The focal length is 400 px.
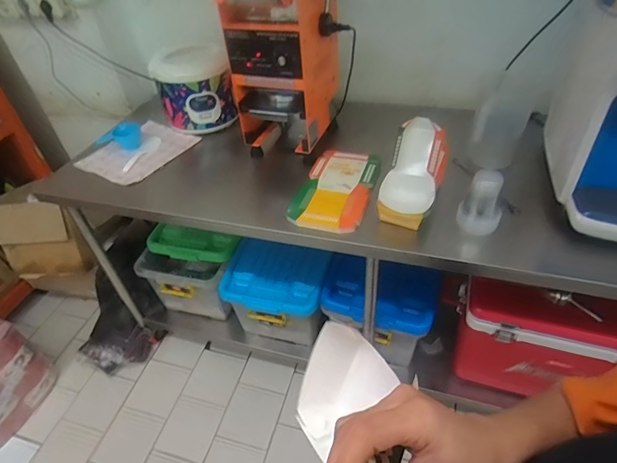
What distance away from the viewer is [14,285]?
1853mm

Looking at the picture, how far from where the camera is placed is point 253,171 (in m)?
1.248

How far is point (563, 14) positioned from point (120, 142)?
134.2 centimetres

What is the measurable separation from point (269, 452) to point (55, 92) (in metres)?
1.648

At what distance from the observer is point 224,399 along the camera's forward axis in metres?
1.536

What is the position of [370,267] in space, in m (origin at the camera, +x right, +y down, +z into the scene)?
(0.162, 0.093, 1.046)

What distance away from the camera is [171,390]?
1.594 meters

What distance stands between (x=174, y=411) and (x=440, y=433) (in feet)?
5.013

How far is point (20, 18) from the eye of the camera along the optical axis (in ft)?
4.666

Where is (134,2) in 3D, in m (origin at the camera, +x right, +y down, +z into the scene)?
(-0.677, -0.886, 1.561)

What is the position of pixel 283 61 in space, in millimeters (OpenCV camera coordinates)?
(-61, -407, 964)

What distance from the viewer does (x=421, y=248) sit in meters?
0.892

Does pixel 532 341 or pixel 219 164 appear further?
pixel 219 164

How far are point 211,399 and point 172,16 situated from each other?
1.480 m

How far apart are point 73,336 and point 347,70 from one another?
1.635m

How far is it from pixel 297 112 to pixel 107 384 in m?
1.349

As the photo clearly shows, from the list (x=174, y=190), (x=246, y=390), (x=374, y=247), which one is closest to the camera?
(x=374, y=247)

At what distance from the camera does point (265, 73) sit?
40.56 inches

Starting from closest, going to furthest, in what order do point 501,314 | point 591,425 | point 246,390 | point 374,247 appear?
point 591,425 < point 374,247 < point 501,314 < point 246,390

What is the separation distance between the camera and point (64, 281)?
1.733m

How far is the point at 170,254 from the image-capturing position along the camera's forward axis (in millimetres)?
1493

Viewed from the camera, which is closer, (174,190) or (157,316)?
(174,190)

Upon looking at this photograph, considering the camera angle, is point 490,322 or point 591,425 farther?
point 490,322
